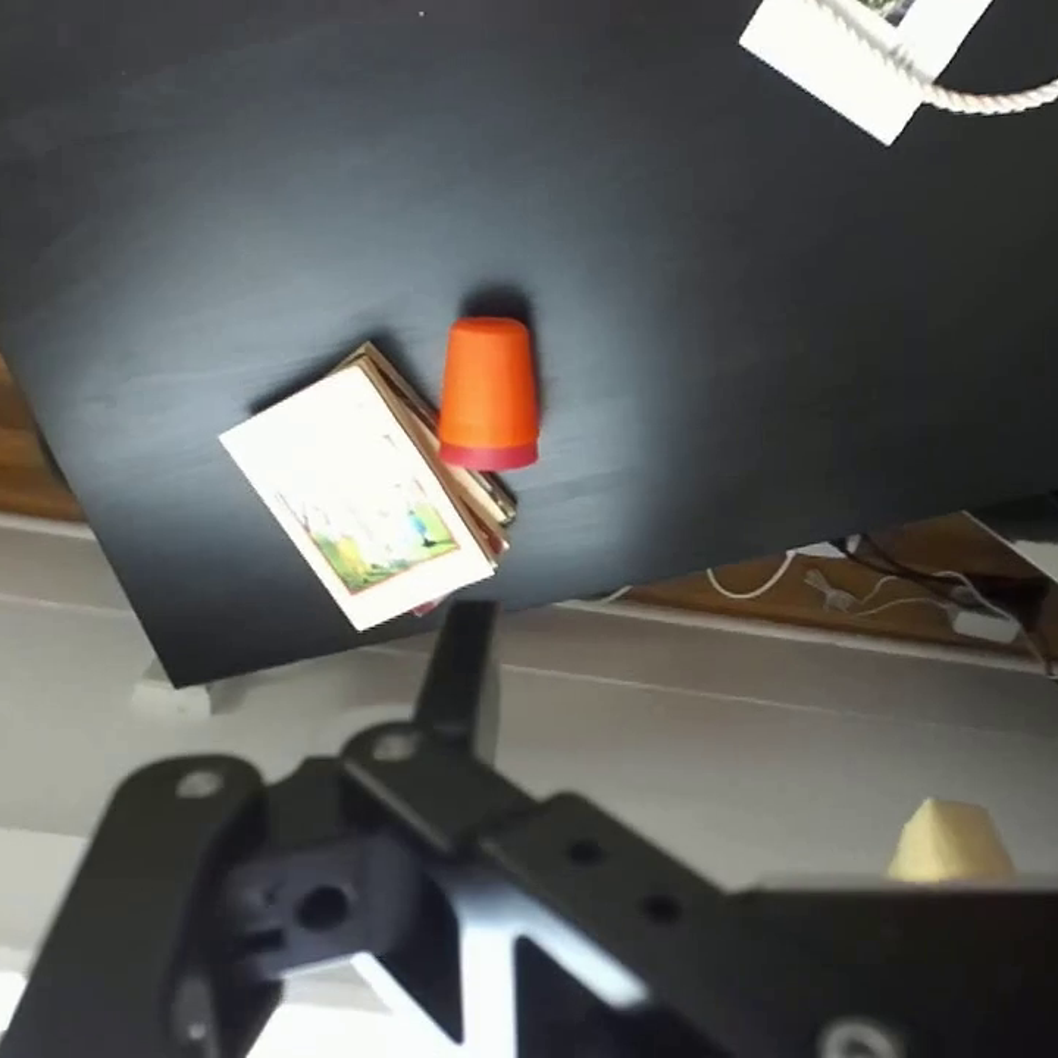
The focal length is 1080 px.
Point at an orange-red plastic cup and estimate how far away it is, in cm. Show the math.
Pixel: (487, 420)
Opposite edges: (489, 318), (489, 470)
Size in the image = 470 − 318 = 152 px
True size ≈ 11.0 cm
Distance from the camera = focal length × true size ÷ size in the image = 1080 × 11.0 ÷ 152 = 78.2 cm
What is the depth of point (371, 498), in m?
0.834
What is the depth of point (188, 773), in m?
0.106
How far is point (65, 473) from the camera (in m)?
0.881
